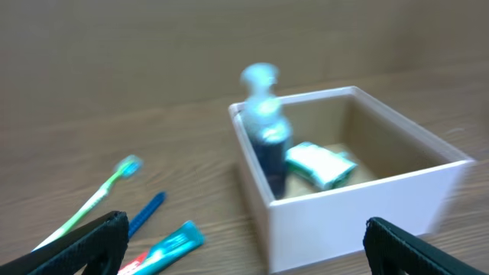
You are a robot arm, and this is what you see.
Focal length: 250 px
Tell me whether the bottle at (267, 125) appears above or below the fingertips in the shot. In the shot, the bottle at (267, 125) is above the fingertips.
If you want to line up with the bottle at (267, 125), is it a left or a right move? It's right for the bottle at (267, 125).
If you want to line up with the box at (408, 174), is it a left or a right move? It's right for the box at (408, 174).
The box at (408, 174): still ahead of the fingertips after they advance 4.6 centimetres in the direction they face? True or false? True
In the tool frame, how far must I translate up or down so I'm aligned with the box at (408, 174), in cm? Go 4.9 centimetres down.
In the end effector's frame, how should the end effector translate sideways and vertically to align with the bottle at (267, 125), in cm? Go 2.5 centimetres right and 3.7 centimetres down.
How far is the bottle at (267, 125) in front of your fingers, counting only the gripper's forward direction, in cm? Looks like 18.4 centimetres.
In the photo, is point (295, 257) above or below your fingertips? Point (295, 257) appears below the fingertips in the photo.
